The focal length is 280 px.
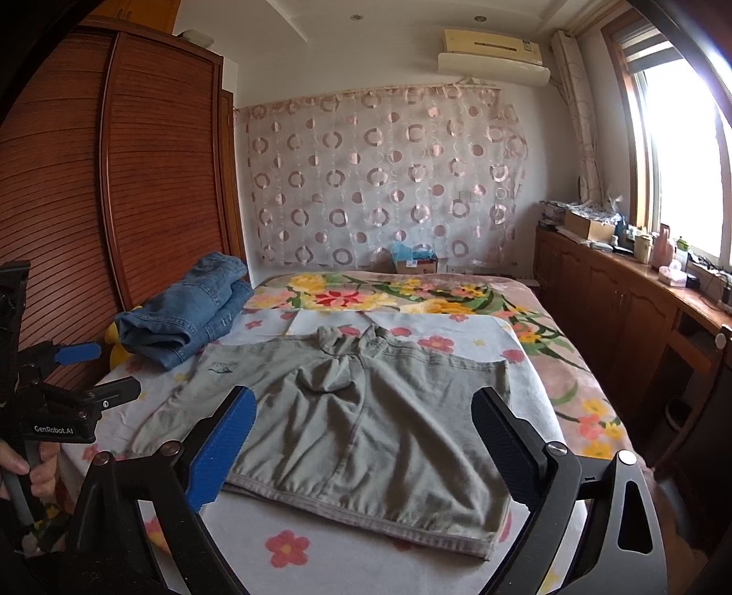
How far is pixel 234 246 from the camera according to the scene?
2210 millimetres

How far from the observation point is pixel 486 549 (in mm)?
96

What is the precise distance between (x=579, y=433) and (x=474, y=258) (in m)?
1.699

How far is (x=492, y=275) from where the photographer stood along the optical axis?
1.929 meters

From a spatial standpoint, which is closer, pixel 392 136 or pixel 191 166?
pixel 191 166

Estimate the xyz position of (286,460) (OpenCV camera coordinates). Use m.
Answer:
(-0.046, 0.088, 0.162)

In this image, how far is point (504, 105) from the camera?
4.801 ft

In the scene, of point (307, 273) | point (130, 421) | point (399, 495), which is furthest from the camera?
point (307, 273)

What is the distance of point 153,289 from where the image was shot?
0.918 m

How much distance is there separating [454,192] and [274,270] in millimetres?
1529

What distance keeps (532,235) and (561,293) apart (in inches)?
19.57

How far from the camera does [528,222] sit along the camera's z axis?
174.3 cm

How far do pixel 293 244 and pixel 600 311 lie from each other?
2.144 m

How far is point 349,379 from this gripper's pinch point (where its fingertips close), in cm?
10.4

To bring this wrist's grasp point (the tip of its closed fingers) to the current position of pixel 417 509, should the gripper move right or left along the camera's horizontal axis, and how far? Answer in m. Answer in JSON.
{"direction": "right", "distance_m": 0.030}

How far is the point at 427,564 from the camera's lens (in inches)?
4.06

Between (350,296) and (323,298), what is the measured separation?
11.6 centimetres

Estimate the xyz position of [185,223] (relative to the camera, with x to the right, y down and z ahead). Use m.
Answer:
(-0.767, -0.417, 1.059)

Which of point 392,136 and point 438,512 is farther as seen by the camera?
point 392,136

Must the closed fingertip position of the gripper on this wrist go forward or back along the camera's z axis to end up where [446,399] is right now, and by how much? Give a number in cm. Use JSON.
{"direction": "forward", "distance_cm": 7.4}

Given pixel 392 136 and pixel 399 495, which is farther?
pixel 392 136

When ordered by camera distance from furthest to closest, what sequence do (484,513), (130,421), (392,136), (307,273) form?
(392,136) > (307,273) > (130,421) > (484,513)

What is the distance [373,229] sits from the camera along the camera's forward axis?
203.1 cm

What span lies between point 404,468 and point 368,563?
0.063 metres

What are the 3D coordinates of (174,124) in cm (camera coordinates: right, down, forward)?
(-80.7, -84.3, 84.9)

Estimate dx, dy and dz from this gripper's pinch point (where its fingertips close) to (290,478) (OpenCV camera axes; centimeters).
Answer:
(-4.2, 5.8, 2.1)

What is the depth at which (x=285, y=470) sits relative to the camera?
15.5cm
